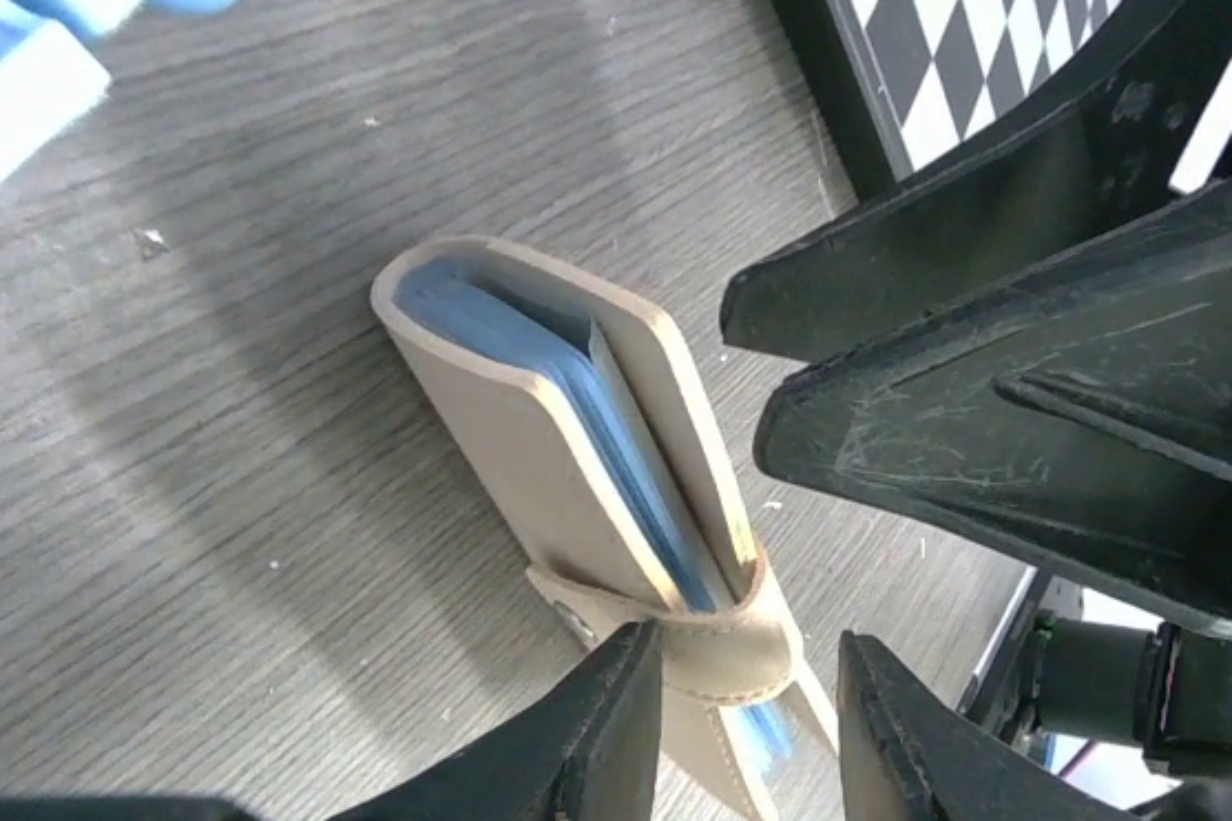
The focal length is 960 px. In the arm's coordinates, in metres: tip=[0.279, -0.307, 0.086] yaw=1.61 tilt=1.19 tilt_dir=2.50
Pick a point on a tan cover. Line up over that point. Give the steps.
Tan cover: pixel (731, 651)
Spot straight below the gripper: (437, 602)
Offset right in the picture ≈ 0.007 m
Offset up in the picture ≈ -0.004 m
Picture right, in the arm's axes = (cos(yaw), sin(yaw)) = (cos(1.61), sin(1.61)) = (-0.039, 0.999)
Picture up, in the arm's axes = (-sin(yaw), cos(yaw)) = (-0.999, -0.039)
Move = offset right · picture right + offset up · picture up = 0.007 · (-0.039, 0.999) + (-0.004) · (-0.999, -0.039) = (0.004, 0.007) m
Goal = tip + move = (0.279, -0.307) + (0.004, 0.007) = (0.283, -0.300) m
Length of the move = √(0.004² + 0.007²) = 0.008 m
Lined up to begin with (within 0.02 m)? 0.008 < 0.02, so yes
